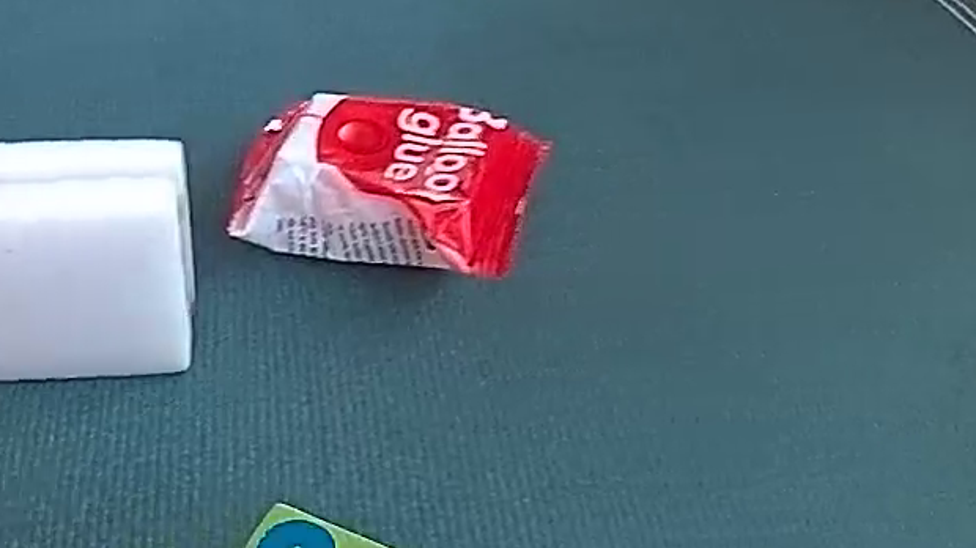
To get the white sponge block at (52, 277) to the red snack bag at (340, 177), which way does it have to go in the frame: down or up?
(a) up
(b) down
a
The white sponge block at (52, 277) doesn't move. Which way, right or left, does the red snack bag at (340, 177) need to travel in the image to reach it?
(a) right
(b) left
b
